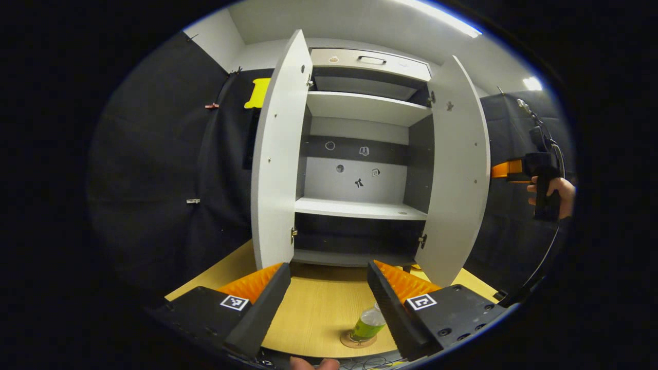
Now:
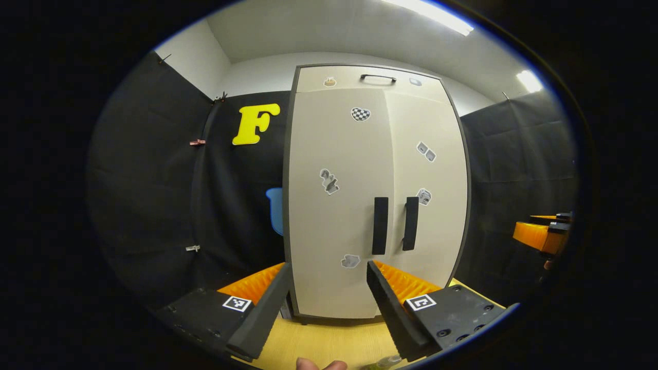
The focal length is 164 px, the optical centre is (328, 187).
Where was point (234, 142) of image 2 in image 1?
[246, 105]
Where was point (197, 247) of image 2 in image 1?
[197, 201]
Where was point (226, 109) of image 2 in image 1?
[240, 80]
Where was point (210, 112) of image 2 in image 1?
[225, 82]
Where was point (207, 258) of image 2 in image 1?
[206, 212]
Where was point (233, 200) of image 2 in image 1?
[238, 157]
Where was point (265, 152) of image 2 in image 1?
hidden
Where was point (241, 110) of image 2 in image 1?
[255, 81]
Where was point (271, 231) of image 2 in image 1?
hidden
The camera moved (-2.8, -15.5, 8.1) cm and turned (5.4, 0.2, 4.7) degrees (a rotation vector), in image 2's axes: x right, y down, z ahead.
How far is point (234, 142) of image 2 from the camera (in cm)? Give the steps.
In image 1: (246, 105)
Lens distortion: too large to triangulate
Depth by eye ~ 84.2 cm
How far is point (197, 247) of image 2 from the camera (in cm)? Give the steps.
In image 1: (197, 201)
Lens distortion: too large to triangulate
Depth by eye ~ 66.4 cm
